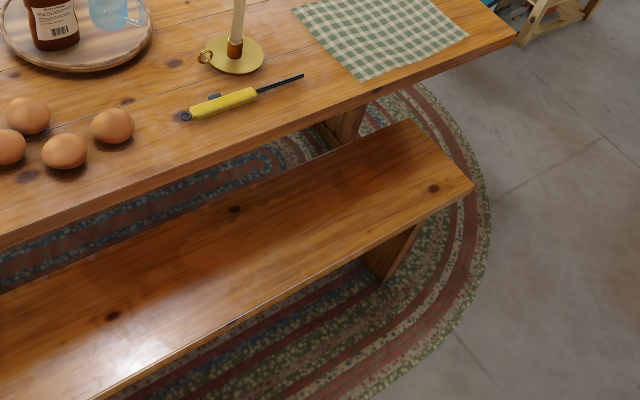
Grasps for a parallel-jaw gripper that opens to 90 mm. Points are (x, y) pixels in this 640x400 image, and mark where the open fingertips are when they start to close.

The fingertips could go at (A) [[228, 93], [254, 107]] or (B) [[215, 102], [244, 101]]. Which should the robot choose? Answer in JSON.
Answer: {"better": "A", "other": "too_narrow"}

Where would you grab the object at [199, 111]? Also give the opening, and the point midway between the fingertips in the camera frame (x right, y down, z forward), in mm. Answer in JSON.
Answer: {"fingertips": [[236, 89], [242, 112]], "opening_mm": 61, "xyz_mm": [-156, -191, 1133]}

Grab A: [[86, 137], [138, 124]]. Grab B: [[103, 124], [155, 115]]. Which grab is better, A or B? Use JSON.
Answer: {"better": "A", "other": "finger_hits_object"}

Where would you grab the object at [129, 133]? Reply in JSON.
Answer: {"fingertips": [[85, 133], [140, 129]]}

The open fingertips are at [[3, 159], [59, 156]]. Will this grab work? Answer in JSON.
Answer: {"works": false, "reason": "finger_hits_object"}

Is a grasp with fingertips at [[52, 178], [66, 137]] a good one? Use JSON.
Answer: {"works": true}

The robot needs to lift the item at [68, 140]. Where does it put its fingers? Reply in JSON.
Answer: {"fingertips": [[36, 163], [94, 153]]}

